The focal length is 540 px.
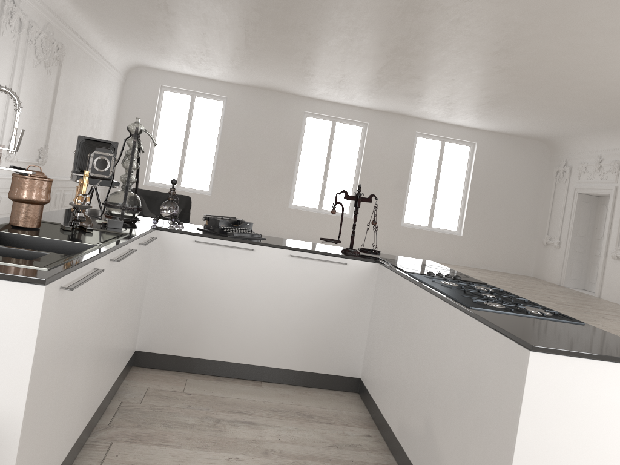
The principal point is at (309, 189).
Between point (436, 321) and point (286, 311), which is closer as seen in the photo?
point (436, 321)

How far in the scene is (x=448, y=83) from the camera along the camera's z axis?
1035 cm

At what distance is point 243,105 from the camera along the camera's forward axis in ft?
46.2

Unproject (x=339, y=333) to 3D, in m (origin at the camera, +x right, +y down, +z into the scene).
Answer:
(0.20, 0.94, 3.51)

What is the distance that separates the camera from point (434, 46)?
8.27m

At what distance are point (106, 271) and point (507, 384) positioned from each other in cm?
158

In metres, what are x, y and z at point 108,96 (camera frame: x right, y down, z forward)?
(-4.71, -2.18, 12.51)

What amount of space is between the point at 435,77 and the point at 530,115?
3.29m

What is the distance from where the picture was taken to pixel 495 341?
6.19 feet

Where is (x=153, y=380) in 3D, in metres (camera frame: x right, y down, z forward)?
(-0.93, 1.13, 3.18)

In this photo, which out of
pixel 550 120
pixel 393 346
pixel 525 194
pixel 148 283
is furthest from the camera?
pixel 525 194

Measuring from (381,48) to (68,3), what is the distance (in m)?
5.18

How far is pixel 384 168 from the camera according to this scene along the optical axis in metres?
14.6

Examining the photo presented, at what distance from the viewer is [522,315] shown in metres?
2.21

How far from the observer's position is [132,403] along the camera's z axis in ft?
9.27

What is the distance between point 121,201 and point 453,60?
6.93m

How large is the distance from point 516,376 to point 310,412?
1.67 metres

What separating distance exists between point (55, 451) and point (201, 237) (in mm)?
1650

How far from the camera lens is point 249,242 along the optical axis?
3429 mm

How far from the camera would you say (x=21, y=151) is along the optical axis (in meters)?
8.22

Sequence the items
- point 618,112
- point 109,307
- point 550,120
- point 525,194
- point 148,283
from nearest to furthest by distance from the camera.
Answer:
1. point 109,307
2. point 148,283
3. point 618,112
4. point 550,120
5. point 525,194

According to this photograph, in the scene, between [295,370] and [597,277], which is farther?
[597,277]
